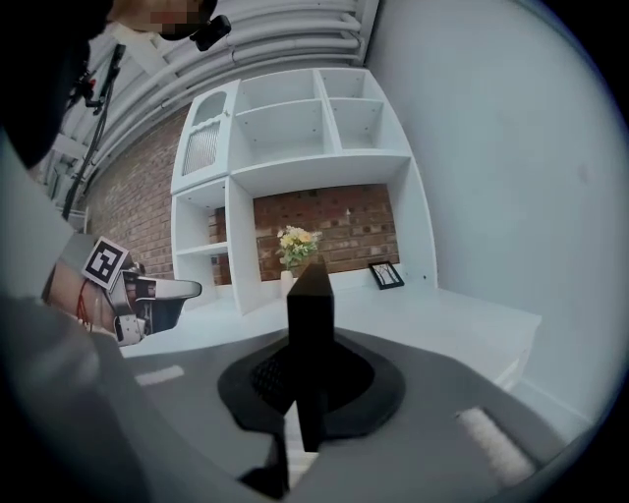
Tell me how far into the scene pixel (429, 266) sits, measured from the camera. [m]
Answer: 0.46 metres
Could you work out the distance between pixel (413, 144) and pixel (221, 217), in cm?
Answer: 123 centimetres
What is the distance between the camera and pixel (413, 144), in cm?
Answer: 70 centimetres
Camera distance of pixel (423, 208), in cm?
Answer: 45 centimetres
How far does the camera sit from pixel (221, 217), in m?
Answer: 0.75 metres
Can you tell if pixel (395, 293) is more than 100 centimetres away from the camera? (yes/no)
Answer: No
